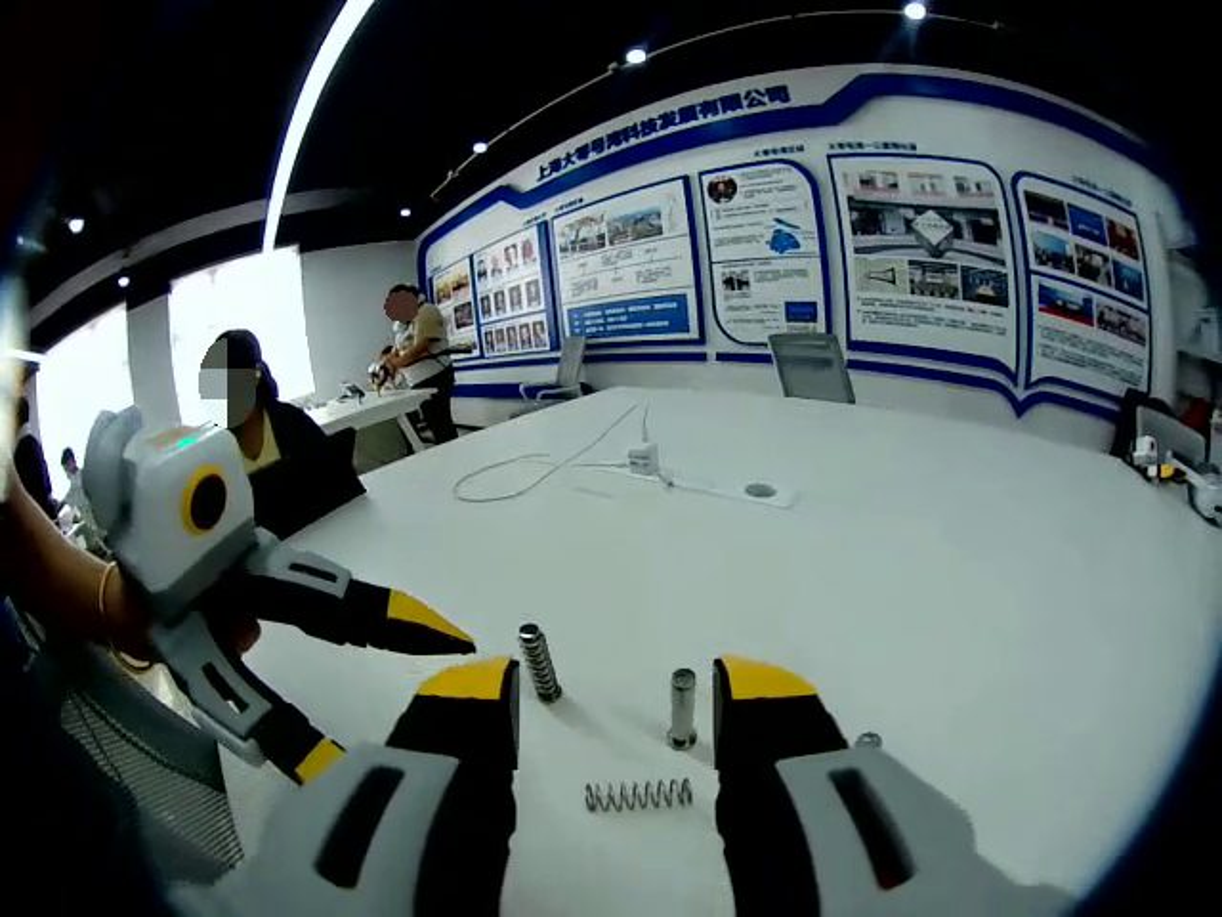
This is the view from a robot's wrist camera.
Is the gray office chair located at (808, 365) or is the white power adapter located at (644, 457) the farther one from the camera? Of the gray office chair located at (808, 365) and the white power adapter located at (644, 457), the more distant from the viewpoint is the gray office chair.
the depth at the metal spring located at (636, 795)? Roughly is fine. Measured from the camera, the metal spring located at (636, 795) is 15cm away.
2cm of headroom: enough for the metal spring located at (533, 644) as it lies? no
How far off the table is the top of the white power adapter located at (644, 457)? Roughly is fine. Measured up from the table, the highest point of the white power adapter located at (644, 457) is at 4cm.
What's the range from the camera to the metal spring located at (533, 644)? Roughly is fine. Along the camera's viewing axis, the metal spring located at (533, 644) is 20cm out.
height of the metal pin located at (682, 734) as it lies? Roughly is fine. The metal pin located at (682, 734) stands 6cm high.
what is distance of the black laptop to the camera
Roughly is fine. Measured from the camera, the black laptop is 46cm away.
